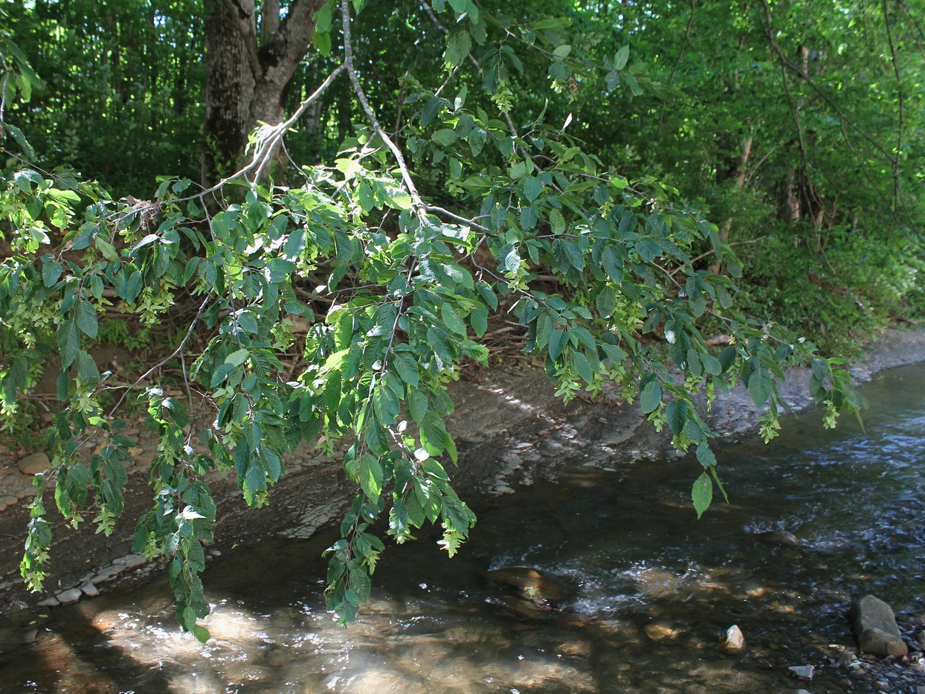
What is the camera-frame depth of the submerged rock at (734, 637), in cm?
356.1
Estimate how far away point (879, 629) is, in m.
3.60
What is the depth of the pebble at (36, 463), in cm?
471.9
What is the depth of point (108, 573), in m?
4.01
